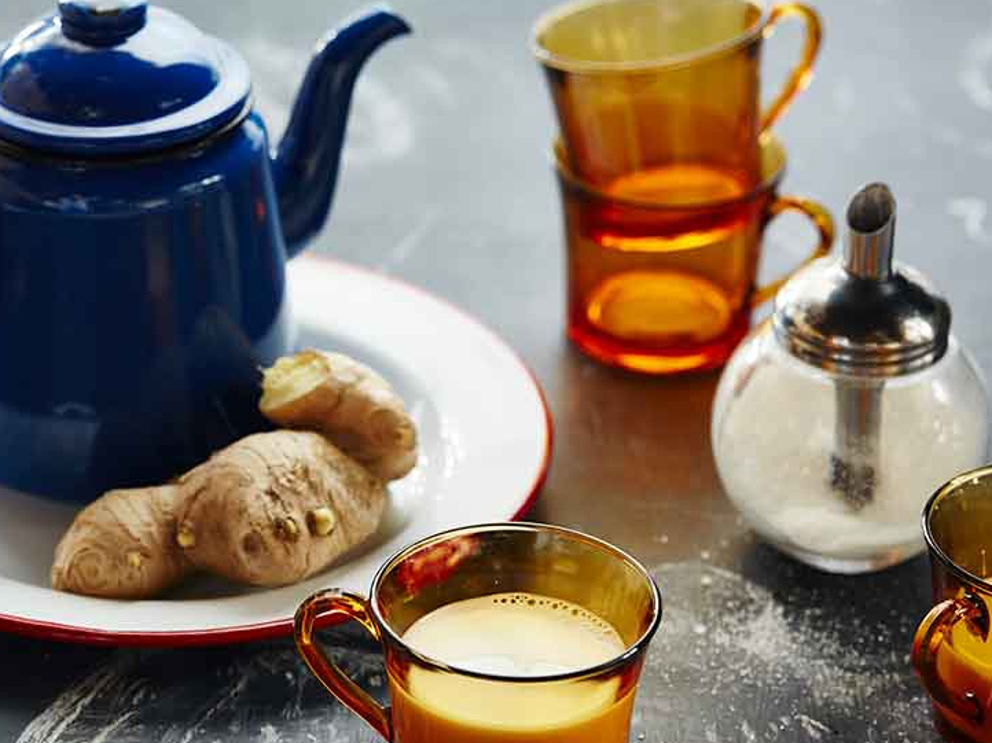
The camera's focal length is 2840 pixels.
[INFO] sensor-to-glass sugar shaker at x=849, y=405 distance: 917 millimetres
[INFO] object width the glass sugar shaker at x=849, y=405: 89 millimetres
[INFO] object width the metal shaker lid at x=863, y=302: 56 millimetres
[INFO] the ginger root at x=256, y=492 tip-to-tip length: 126 millimetres
